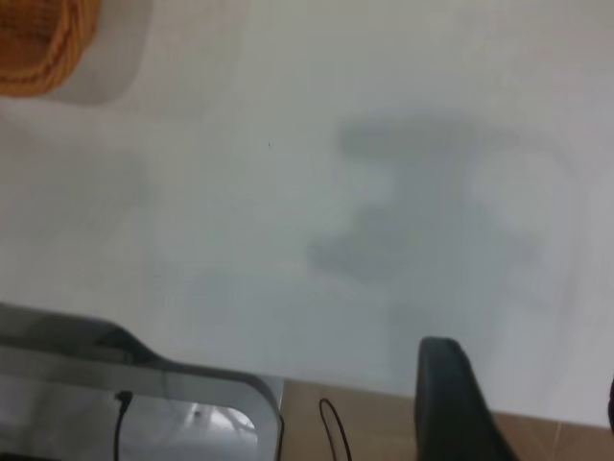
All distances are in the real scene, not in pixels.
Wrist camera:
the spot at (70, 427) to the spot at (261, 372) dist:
5.7 inches
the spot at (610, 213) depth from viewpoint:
16.2 inches
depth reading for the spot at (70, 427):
17.0 inches
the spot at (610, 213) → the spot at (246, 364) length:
11.0 inches
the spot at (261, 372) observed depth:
17.0 inches
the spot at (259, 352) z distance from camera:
16.9 inches
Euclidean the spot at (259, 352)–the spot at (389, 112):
7.7 inches
